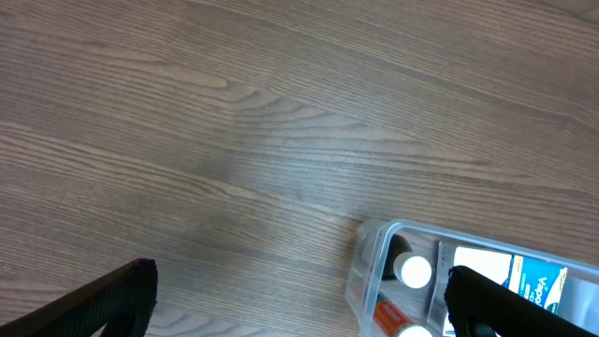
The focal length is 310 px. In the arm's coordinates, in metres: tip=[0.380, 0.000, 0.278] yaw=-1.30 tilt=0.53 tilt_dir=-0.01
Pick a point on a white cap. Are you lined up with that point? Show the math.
White cap: pixel (413, 270)
Spot straight below the gripper: (262, 208)
Offset right in the image ≈ 0.135 m
Offset up in the image ≈ -0.049 m
Image right, in the arm's axes = (cos(yaw), sin(yaw)) = (cos(-1.30), sin(-1.30)) = (0.267, -0.964)
Image up, in the arm's axes = (-sin(yaw), cos(yaw)) = (0.964, 0.267)
Move = offset right × image right + offset up × image up = 0.135 × (0.267, -0.964) + (-0.049) × (0.964, 0.267) = (-0.011, -0.143) m
New position = tip + move = (0.380, 0.000) + (-0.011, -0.143) = (0.369, -0.143) m
Length of the move = √((-0.011)² + (-0.143)²) = 0.143 m
Lined up (within 0.02 m)? 0.143 ≥ 0.02, so no
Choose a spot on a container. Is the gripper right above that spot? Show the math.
Container: pixel (425, 310)
Spot straight below the gripper: (262, 208)
Offset right in the image ≈ 0.219 m
Offset up in the image ≈ -0.137 m
Image right, in the arm's axes = (cos(yaw), sin(yaw)) = (cos(-1.30), sin(-1.30)) = (0.267, -0.964)
Image up, in the arm's axes = (-sin(yaw), cos(yaw)) = (0.964, 0.267)
Move = offset right × image right + offset up × image up = 0.219 × (0.267, -0.964) + (-0.137) × (0.964, 0.267) = (-0.074, -0.248) m
New position = tip + move = (0.380, 0.000) + (-0.074, -0.248) = (0.306, -0.248) m
Length of the move = √((-0.074)² + (-0.248)²) = 0.259 m
Lined up (within 0.02 m)? 0.259 ≥ 0.02, so no
